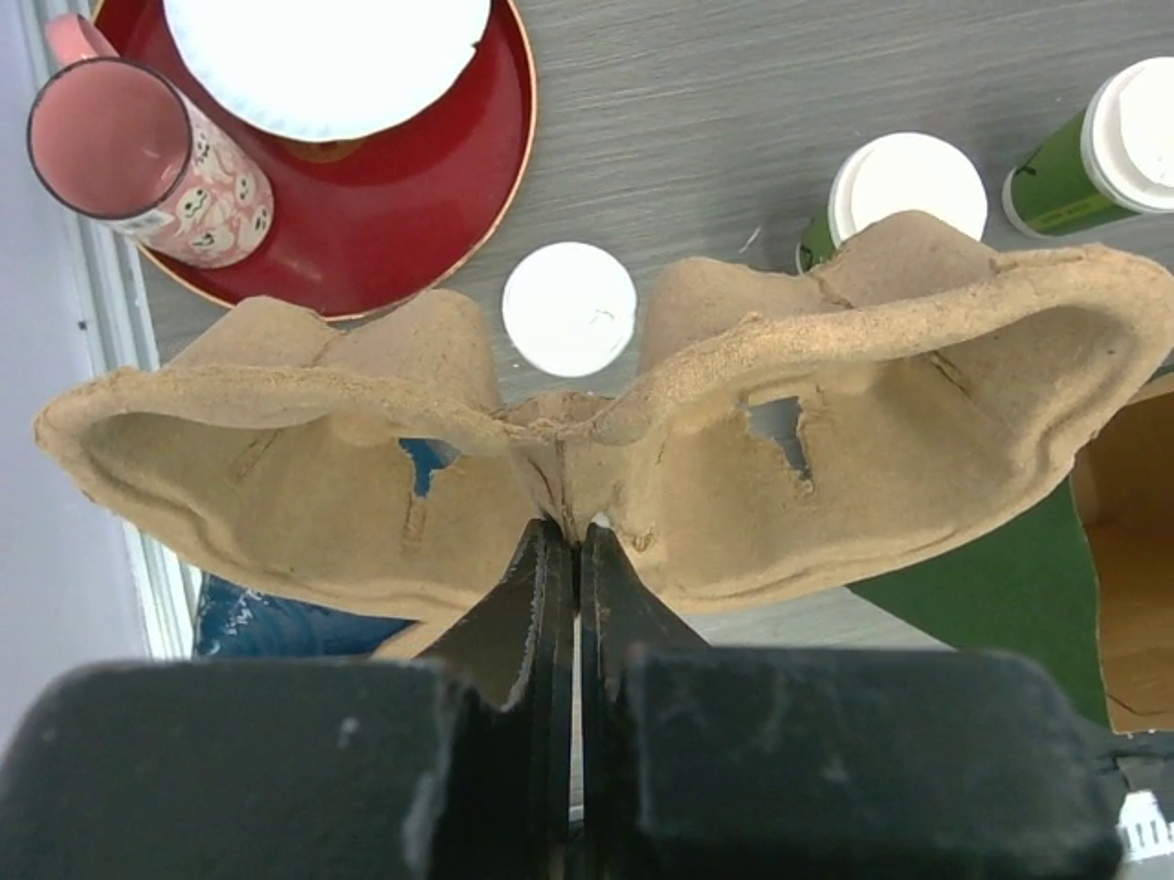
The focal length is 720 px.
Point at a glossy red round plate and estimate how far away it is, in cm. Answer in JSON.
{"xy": [424, 204], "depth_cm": 50.2}
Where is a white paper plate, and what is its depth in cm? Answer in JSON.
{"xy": [321, 55], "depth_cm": 47.7}
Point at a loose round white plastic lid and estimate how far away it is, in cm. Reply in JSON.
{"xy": [571, 308], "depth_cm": 48.4}
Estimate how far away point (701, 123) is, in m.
0.52
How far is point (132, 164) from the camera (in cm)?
38.3
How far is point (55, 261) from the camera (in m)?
0.52
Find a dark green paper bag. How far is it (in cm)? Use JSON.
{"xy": [991, 587], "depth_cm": 31.6}
